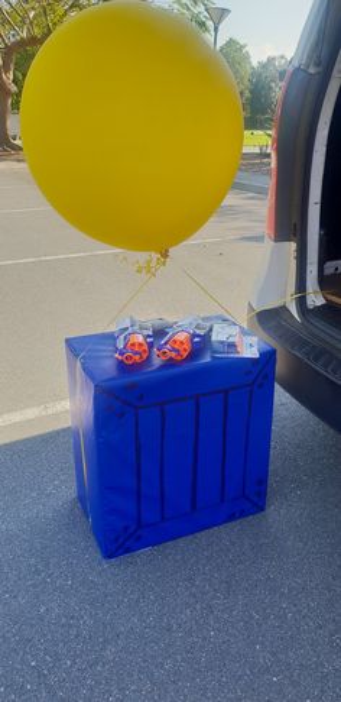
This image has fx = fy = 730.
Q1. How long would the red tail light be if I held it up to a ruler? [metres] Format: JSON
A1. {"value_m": 0.55}

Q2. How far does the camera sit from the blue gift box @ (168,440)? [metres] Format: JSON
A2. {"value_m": 2.03}

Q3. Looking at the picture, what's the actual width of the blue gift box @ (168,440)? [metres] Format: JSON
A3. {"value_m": 0.56}

